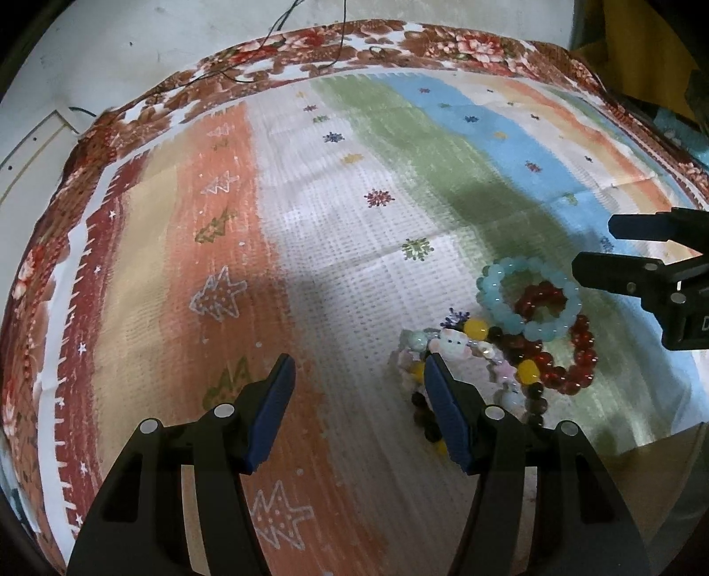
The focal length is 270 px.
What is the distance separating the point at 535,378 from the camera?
0.12 meters

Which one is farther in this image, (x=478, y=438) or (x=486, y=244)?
(x=486, y=244)

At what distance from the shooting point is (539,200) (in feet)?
0.66

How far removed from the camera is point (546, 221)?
0.19 metres

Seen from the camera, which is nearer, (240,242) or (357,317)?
(357,317)

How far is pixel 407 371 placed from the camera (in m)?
0.14

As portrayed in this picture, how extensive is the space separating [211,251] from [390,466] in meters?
0.18

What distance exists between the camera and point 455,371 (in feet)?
0.44

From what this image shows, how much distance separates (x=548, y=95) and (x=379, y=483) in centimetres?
79.1

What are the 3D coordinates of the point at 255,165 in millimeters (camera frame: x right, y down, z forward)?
(-104, -128, 237)

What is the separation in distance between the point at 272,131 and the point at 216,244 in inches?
7.14

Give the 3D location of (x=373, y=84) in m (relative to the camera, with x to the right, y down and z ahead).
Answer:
(0.025, -0.340, 0.350)

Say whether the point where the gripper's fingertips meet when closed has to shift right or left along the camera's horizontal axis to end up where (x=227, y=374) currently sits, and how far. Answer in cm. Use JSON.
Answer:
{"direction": "left", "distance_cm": 7.3}

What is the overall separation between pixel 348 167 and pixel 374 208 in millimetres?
60

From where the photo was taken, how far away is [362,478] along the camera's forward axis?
106 millimetres

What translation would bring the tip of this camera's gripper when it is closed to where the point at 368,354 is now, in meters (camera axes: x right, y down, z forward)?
(0.005, -0.002, 0.011)

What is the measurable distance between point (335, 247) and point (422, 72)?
0.48 meters

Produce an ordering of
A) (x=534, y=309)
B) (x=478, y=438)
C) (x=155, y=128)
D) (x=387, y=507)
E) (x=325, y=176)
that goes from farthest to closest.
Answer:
(x=155, y=128), (x=325, y=176), (x=534, y=309), (x=387, y=507), (x=478, y=438)

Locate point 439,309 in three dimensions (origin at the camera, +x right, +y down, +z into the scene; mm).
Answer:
(47, 10, 153)

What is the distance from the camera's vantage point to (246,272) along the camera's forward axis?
170 mm

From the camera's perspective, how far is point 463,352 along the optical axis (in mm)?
132

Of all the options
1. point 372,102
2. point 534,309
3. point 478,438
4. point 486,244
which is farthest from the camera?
point 372,102

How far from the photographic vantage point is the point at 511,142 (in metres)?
0.26

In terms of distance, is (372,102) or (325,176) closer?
(325,176)

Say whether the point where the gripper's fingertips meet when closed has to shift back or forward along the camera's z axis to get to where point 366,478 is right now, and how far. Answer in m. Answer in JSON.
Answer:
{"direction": "back", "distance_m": 0.025}

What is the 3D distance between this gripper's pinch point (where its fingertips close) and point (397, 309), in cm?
4.1

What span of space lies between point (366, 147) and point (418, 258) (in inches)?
5.75
